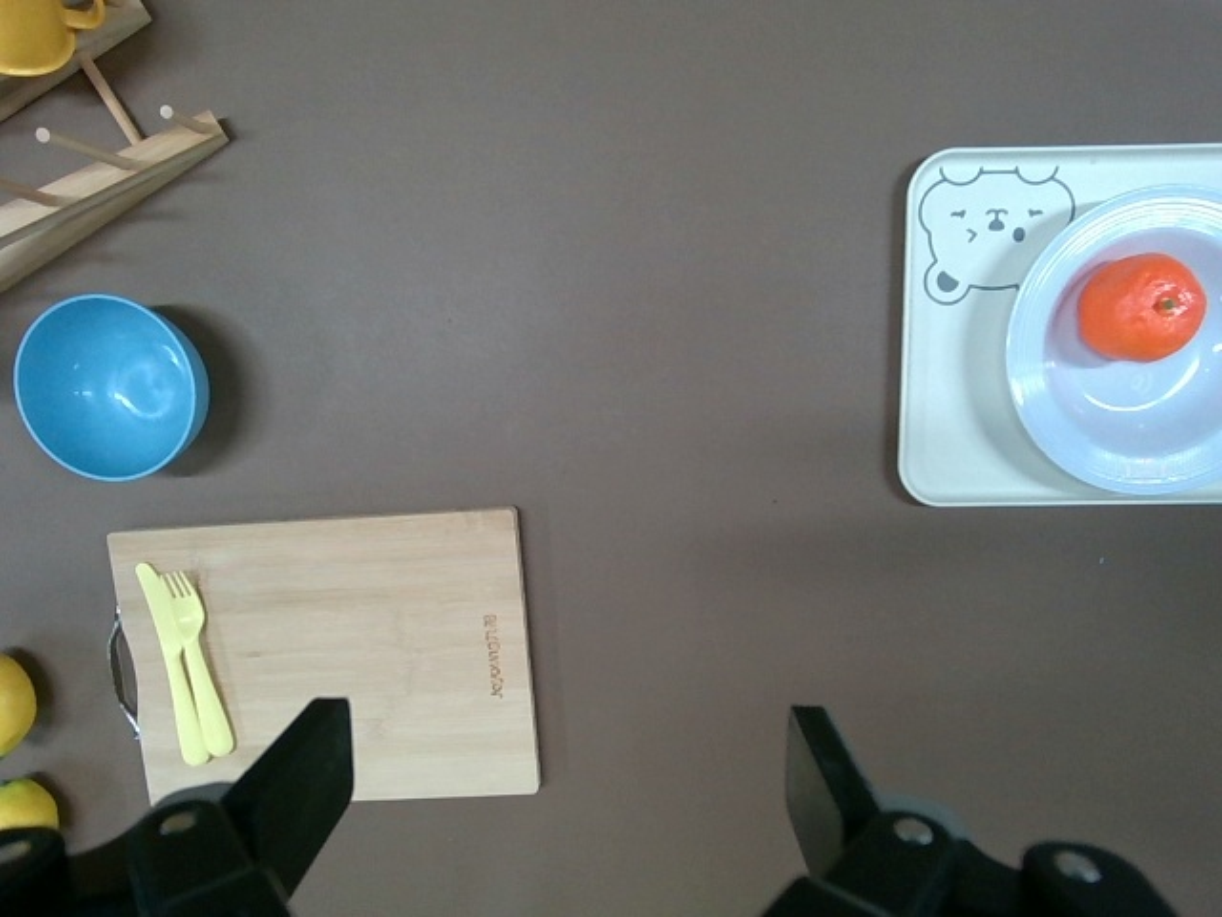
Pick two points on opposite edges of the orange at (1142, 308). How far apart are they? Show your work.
True size ≈ 7.2 cm
Edge pixels: (1142, 255), (1142, 360)
Apparent size = 360 - 255 = 105 px
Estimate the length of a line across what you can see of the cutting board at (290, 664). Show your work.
True size ≈ 32.5 cm
Edge pixels: (135, 674), (527, 650)
Apparent size = √((527 - 135)² + (674 - 650)²) = 393 px
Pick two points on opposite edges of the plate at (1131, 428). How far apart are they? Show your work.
True size ≈ 21.7 cm
Edge pixels: (1114, 199), (1114, 490)
Apparent size = 490 - 199 = 291 px
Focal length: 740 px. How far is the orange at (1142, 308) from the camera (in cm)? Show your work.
Depth = focal length · true size / apparent size = 740 · 7.2 / 105 = 50.7 cm
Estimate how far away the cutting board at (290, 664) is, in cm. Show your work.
Depth = focal length · true size / apparent size = 740 · 32.5 / 393 = 61.2 cm
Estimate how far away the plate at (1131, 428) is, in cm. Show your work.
Depth = focal length · true size / apparent size = 740 · 21.7 / 291 = 55.2 cm
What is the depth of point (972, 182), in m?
0.55
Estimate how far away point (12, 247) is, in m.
0.54
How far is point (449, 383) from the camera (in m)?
0.58
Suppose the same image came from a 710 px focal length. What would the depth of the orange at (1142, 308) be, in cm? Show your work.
Depth = focal length · true size / apparent size = 710 · 7.2 / 105 = 48.7 cm
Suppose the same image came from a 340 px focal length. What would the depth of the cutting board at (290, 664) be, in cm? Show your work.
Depth = focal length · true size / apparent size = 340 · 32.5 / 393 = 28.1 cm
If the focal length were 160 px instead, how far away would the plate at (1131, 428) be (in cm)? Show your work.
Depth = focal length · true size / apparent size = 160 · 21.7 / 291 = 11.9 cm
